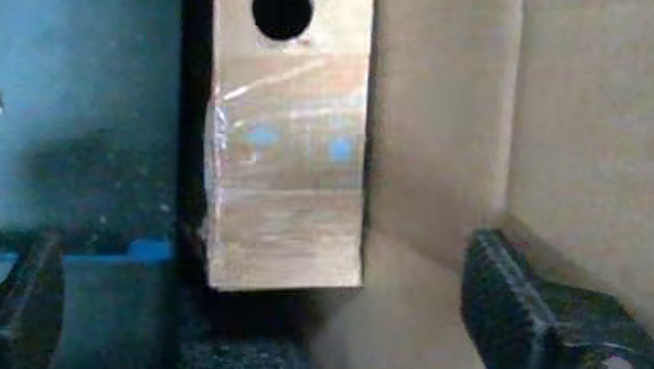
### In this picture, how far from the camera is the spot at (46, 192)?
20.7 centimetres

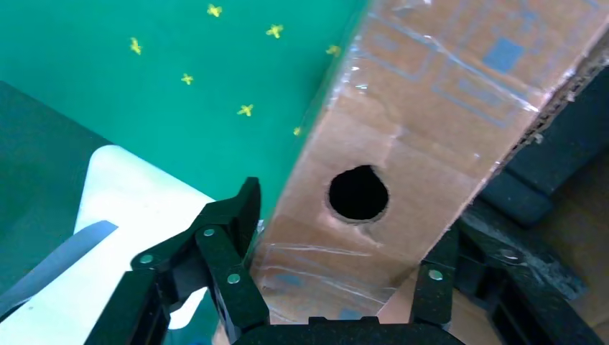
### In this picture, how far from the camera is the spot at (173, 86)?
33.7 centimetres

